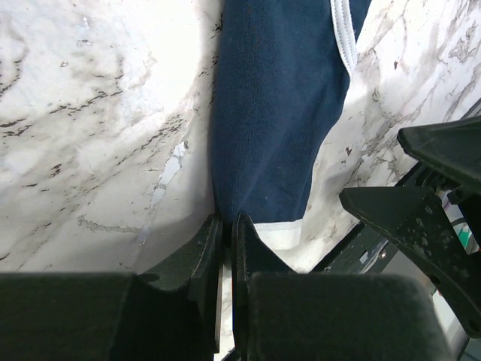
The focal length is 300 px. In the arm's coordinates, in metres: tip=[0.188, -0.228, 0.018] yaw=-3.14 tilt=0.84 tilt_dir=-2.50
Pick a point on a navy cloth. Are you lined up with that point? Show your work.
Navy cloth: pixel (282, 79)
Spot straight below the gripper: (219, 215)
Gap right in the image: about 0.028 m
Gap up in the image: about 0.067 m
Image right, in the arm's axes = (cos(yaw), sin(yaw)) = (cos(-3.14), sin(-3.14)) = (-1.000, -0.002)
Image up, in the arm's axes = (-sin(yaw), cos(yaw)) = (0.002, -1.000)
Move = gap right * image right + gap up * image up = 0.028 * (-1.000, -0.002) + 0.067 * (0.002, -1.000) = (-0.028, -0.067) m
New position = tip + move = (0.188, -0.228) + (-0.028, -0.067) = (0.160, -0.295) m
Length of the move = sqrt((-0.028)^2 + (-0.067)^2) = 0.073 m
Lined up (within 0.02 m)? 0.073 >= 0.02, so no
